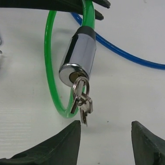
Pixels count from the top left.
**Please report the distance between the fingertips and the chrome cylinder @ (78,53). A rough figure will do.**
I estimate 6 cm.

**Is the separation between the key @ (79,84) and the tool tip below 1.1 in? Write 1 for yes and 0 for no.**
0

